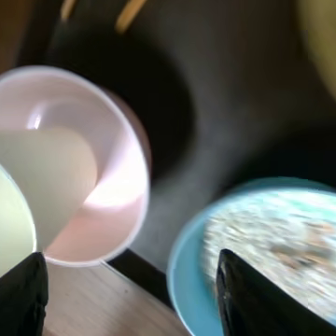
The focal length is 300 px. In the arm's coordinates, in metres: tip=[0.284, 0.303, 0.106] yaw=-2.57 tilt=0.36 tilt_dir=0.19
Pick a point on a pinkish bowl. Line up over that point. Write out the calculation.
Pinkish bowl: pixel (109, 159)
Where the gripper would land: (183, 173)
Error right in the picture ≈ -0.049 m
Error up in the picture ≈ 0.005 m
Picture right, in the arm's axes = (cos(yaw), sin(yaw)) = (cos(-2.57), sin(-2.57)) = (-0.841, -0.541)
Picture up, in the arm's axes = (-sin(yaw), cos(yaw)) = (0.541, -0.841)
Move = error right × picture right + error up × picture up = -0.049 × (-0.841, -0.541) + 0.005 × (0.541, -0.841) = (0.044, 0.022) m
New position = tip + move = (0.284, 0.303) + (0.044, 0.022) = (0.328, 0.325) m
Distance to move = √(0.044² + 0.022²) = 0.049 m
Already lined up (within 0.02 m)? 0.049 ≥ 0.02, so no
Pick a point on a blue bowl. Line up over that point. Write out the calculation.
Blue bowl: pixel (183, 271)
Where the gripper would land: (183, 173)
Error right in the picture ≈ 0.008 m
Error up in the picture ≈ -0.053 m
Picture right, in the arm's axes = (cos(yaw), sin(yaw)) = (cos(-2.57), sin(-2.57)) = (-0.841, -0.541)
Picture up, in the arm's axes = (-sin(yaw), cos(yaw)) = (0.541, -0.841)
Move = error right × picture right + error up × picture up = 0.008 × (-0.841, -0.541) + (-0.053) × (0.541, -0.841) = (-0.035, 0.040) m
New position = tip + move = (0.284, 0.303) + (-0.035, 0.040) = (0.249, 0.343) m
Distance to move = √((-0.035)² + 0.040²) = 0.053 m
Already lined up (within 0.02 m)? 0.053 ≥ 0.02, so no
